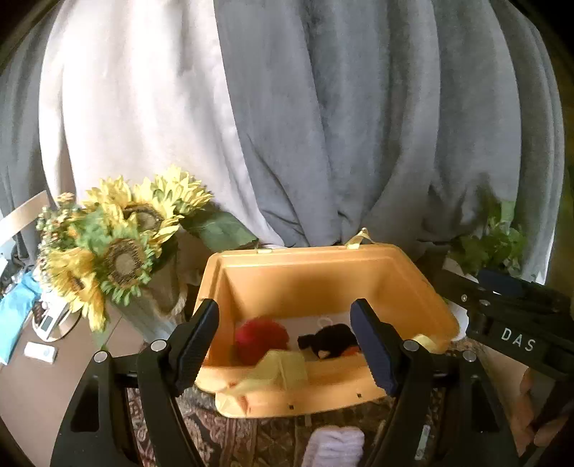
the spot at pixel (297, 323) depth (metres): 0.358
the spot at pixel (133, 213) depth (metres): 0.193
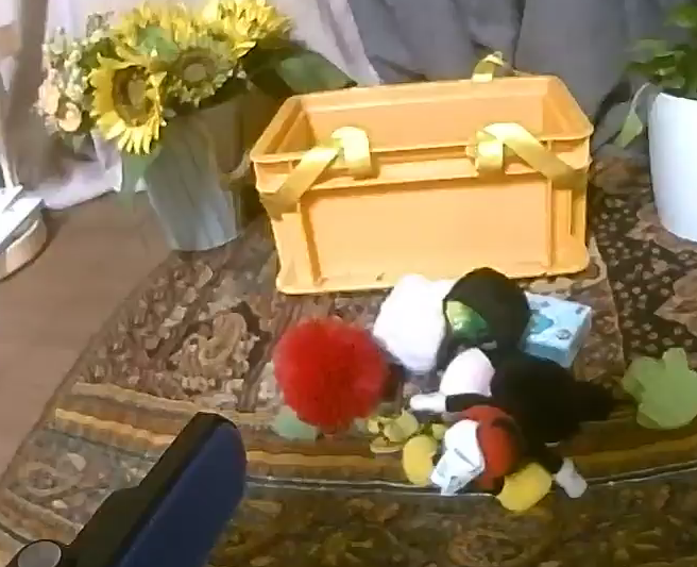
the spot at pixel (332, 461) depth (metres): 0.441
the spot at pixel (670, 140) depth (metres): 0.553
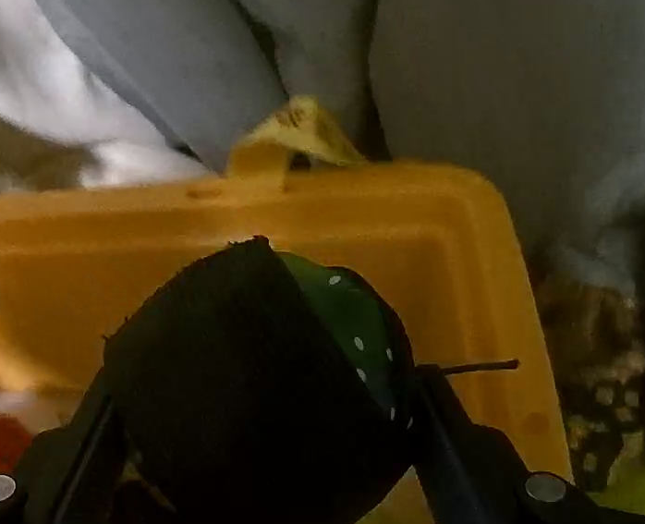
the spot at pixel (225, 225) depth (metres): 0.197
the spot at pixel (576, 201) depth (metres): 0.249
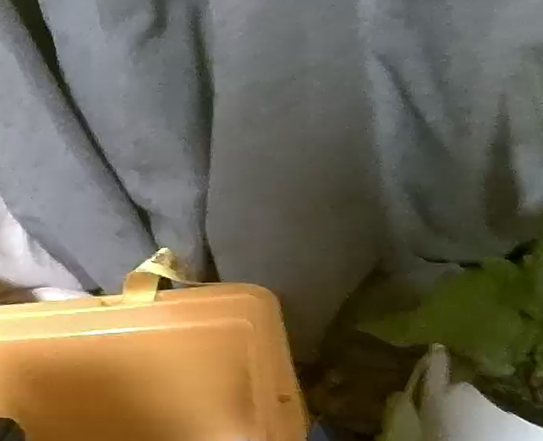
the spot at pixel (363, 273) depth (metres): 0.348
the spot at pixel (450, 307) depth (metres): 0.208
